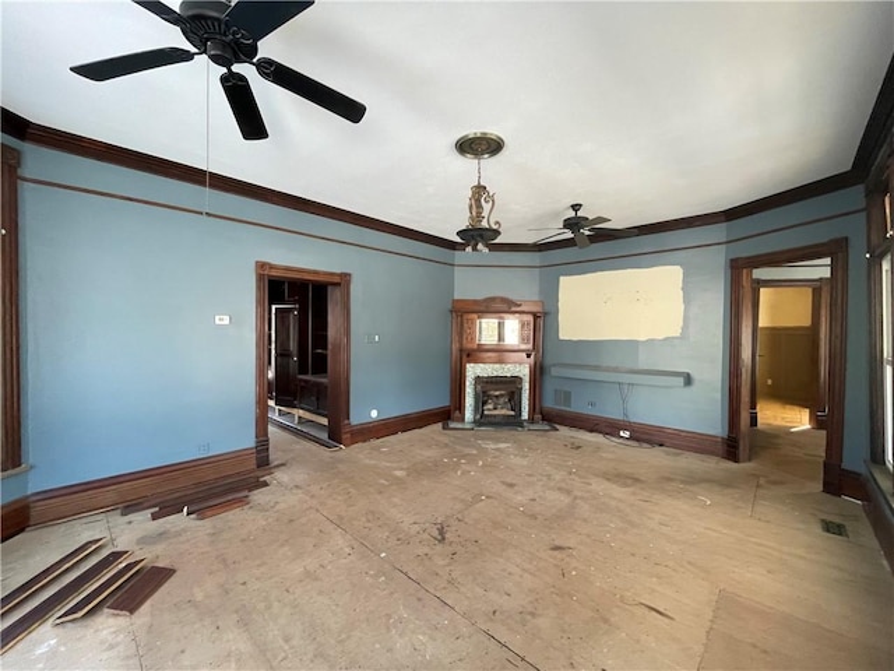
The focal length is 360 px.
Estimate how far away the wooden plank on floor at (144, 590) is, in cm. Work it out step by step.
Endpoints: (114, 613), (164, 566)
True size ≈ 38.0 cm
Apparent size = √((164 − 114)² + (613 − 566)²) = 69 px
Distance from the camera = focal length × true size / apparent size = 360 × 38.0 / 69 = 198.3 cm
